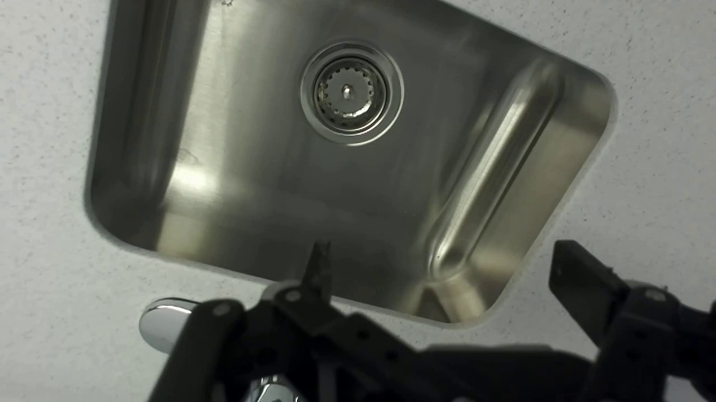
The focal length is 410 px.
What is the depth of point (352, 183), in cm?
51.0
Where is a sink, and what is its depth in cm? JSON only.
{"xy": [252, 167], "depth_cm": 49.0}
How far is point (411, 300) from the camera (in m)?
0.497
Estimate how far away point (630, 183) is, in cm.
36.0
